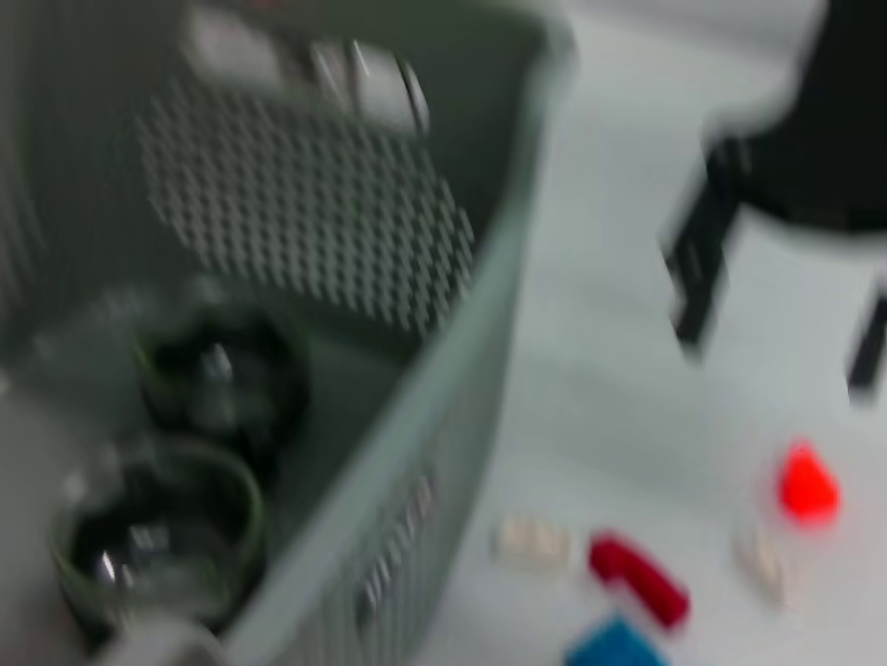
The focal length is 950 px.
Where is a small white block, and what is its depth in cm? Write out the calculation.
Position in the image: (527, 541)
Opposite edges: (495, 534), (570, 553)
Apparent size = sqrt((570 - 495)^2 + (553 - 534)^2) = 77 px
Actual size: about 3.3 cm
Distance from the camera = focal length * actual size / apparent size = 950 * 3.3 / 77 = 40.7 cm
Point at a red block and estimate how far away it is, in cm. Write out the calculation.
Position in the image: (809, 489)
Opposite edges: (809, 445), (809, 525)
Apparent size = 525 - 445 = 80 px
Actual size: about 4.0 cm
Distance from the camera = focal length * actual size / apparent size = 950 * 4.0 / 80 = 47.5 cm
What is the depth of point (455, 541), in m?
0.383
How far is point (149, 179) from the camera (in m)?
0.466
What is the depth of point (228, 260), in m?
0.487
